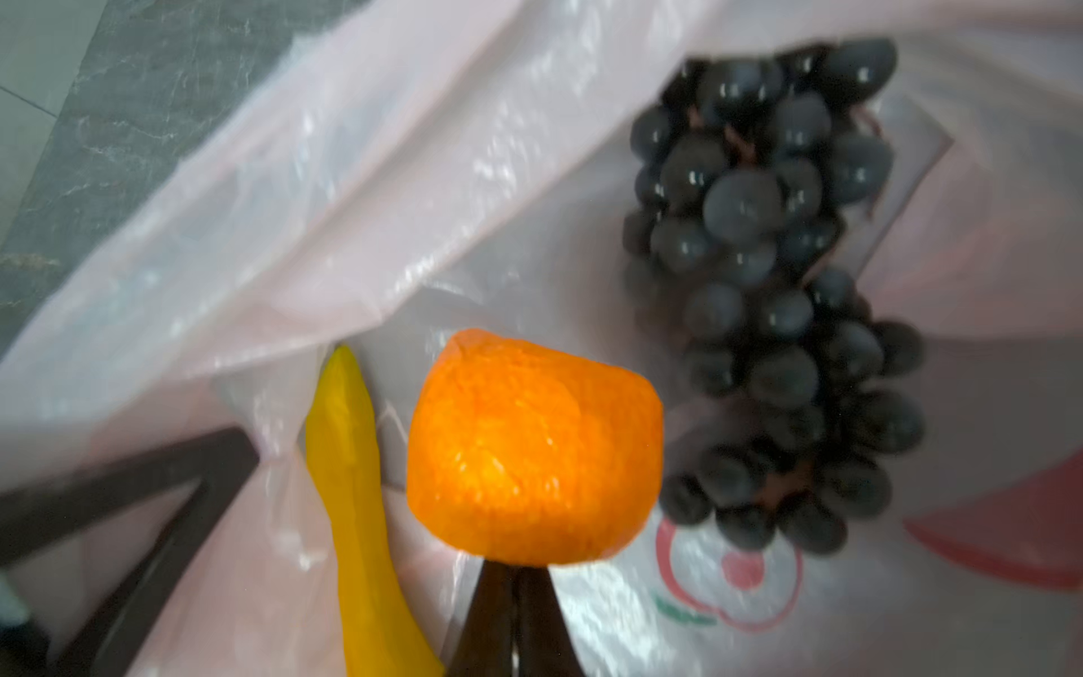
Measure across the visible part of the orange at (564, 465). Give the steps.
True size: about 5.3 cm
Edge pixels: (411, 422), (658, 493)
Apparent size = sqrt((658 - 411)^2 + (493 - 422)^2) = 257 px
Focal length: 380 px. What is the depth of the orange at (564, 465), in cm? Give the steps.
Distance from the camera = focal length * true size / apparent size = 380 * 5.3 / 257 = 7.8 cm
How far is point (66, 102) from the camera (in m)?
0.289
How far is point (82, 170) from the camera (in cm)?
27.2
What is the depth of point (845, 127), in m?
0.109
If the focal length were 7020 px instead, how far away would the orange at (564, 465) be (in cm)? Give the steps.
Distance from the camera = focal length * true size / apparent size = 7020 * 5.3 / 257 = 144.8 cm
